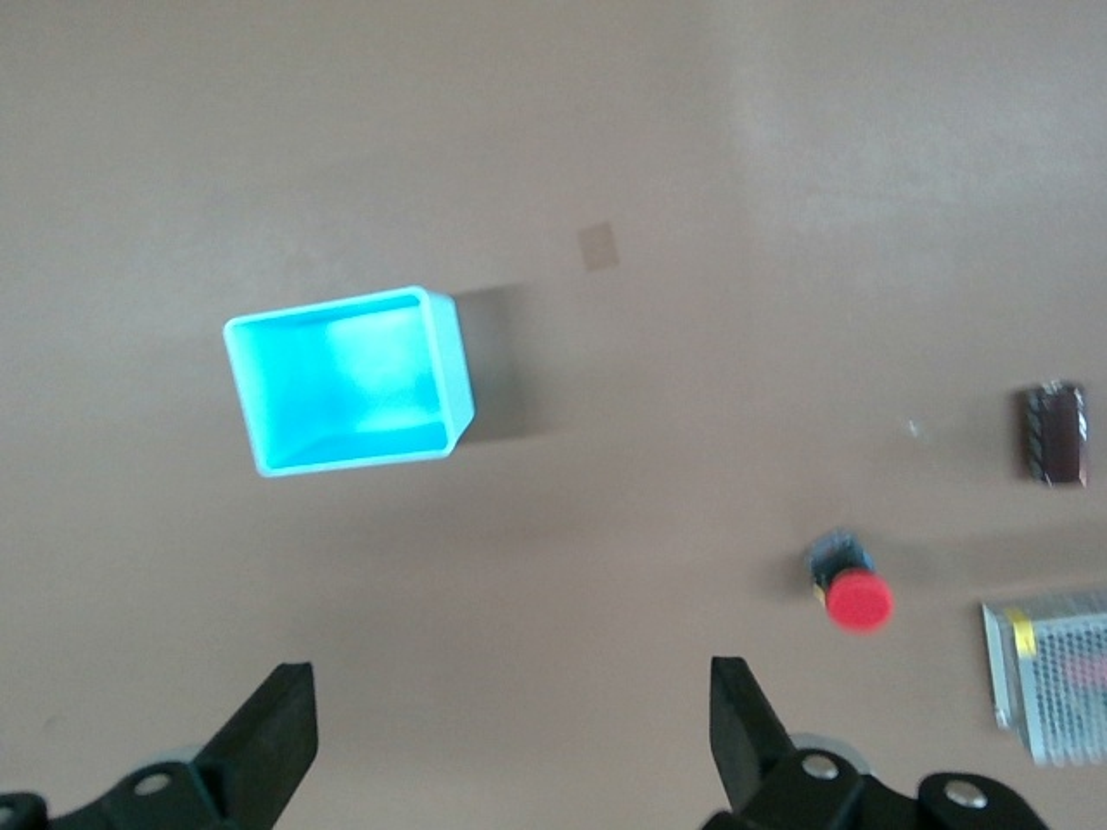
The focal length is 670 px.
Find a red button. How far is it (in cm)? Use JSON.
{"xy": [858, 597], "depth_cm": 39.6}
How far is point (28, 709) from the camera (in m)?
0.64
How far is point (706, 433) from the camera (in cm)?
46.9
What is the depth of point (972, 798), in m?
0.09
